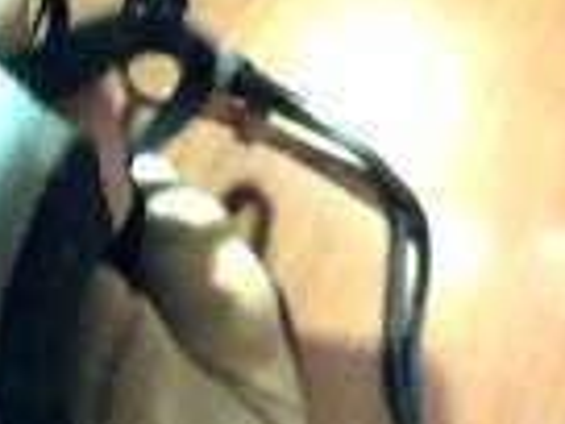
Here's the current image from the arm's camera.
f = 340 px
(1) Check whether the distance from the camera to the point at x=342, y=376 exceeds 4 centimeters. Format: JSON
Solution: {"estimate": true}
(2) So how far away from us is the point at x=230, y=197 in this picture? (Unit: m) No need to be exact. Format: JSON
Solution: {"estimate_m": 0.08}
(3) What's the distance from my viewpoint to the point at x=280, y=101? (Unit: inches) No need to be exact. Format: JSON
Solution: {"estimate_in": 3}
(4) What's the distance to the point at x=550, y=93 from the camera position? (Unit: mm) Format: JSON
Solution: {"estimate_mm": 68}
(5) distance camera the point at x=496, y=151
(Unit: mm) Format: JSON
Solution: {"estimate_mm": 71}
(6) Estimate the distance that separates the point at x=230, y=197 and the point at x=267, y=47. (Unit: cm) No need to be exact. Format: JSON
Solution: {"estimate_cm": 4}
